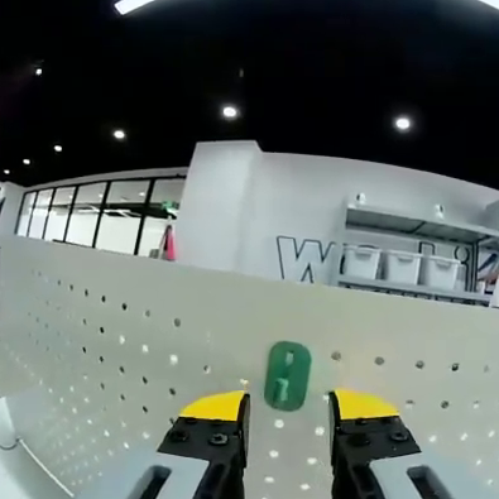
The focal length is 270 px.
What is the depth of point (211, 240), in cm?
253.4
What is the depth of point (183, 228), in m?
2.59
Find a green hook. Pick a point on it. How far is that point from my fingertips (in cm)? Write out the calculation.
Where the fingertips would meet: at (310, 377), depth ≈ 12.8 cm
Green hook: at (287, 375), depth ≈ 14.9 cm
Forward = object depth - fingertip depth = 14.9 - 12.8 = 2.1 cm
Right of the fingertips ≈ -1.2 cm
Down from the fingertips ≈ 0.8 cm
Straight-line distance = sqrt(forward^2 + right^2 + down^2) = sqrt(2.1^2 + (-1.2)^2 + 0.8^2) = 2.5 cm
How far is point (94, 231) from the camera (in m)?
3.62
